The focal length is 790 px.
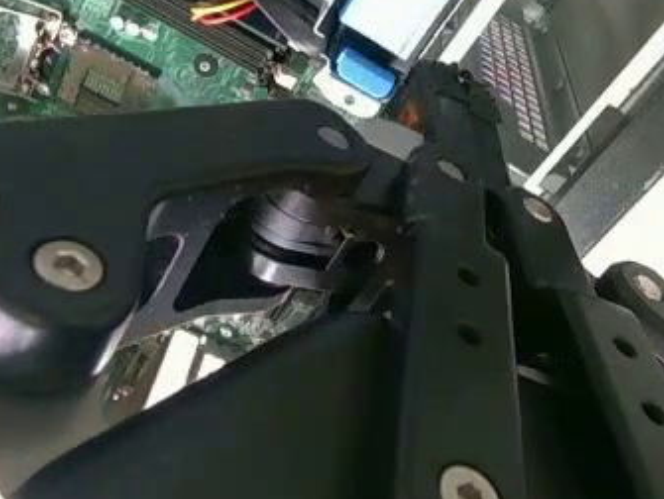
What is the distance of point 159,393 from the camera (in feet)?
1.509

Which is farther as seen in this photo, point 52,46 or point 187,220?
point 52,46

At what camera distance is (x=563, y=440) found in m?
0.086

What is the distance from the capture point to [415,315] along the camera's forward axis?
82 mm

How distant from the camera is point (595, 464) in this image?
0.082 m

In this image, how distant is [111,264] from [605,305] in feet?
0.200

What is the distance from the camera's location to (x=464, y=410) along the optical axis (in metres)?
0.073

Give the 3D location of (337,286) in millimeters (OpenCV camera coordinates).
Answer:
(1, 5, 111)

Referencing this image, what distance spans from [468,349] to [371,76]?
14.6cm

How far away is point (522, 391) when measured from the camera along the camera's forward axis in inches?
3.57

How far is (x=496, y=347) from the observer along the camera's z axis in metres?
0.083

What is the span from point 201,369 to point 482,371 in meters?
0.415

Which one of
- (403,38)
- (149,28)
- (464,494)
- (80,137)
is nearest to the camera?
(464,494)

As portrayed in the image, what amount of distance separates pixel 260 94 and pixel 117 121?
297mm

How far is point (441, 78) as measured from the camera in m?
0.147

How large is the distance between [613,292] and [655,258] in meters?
0.353

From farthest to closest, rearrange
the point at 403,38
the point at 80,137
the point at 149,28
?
the point at 149,28, the point at 403,38, the point at 80,137

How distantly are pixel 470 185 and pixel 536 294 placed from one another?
2.0 centimetres

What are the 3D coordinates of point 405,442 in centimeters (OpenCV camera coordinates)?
(0.6, 1.6, 6.7)

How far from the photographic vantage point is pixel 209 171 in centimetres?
9.3

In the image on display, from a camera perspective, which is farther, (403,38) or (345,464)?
(403,38)

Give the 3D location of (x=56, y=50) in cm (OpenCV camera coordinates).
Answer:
(-13.2, -9.6, 38.0)

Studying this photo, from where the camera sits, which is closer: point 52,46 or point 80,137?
point 80,137
